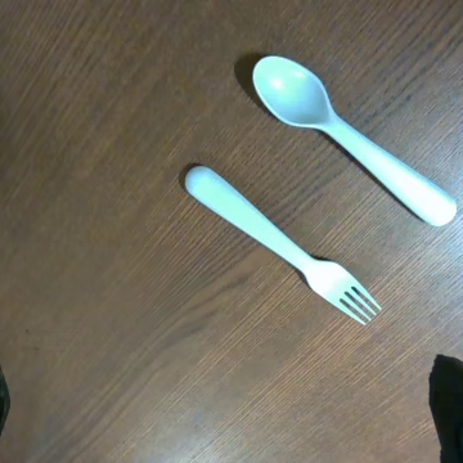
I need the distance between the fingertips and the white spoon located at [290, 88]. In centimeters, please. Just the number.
21
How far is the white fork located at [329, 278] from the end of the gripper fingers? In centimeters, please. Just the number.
22
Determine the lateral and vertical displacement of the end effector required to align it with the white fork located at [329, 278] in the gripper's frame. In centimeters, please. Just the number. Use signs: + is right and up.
8, -8
